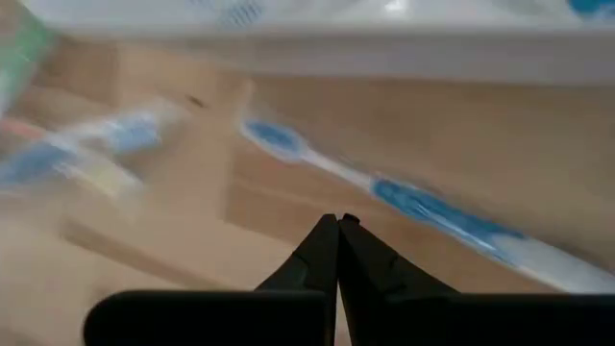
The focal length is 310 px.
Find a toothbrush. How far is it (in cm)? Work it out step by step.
Pixel: (522, 253)
Edge pixels: (421, 221), (433, 195)
Span in pixels = sqrt((433 - 421)^2 + (221 - 195)^2) = 29 px
True span: about 1.2 cm
Depth = focal length * true span / span in pixels = 310 * 1.2 / 29 = 12.8 cm
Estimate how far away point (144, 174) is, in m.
0.169
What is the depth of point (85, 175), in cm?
17.8
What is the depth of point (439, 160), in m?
0.132
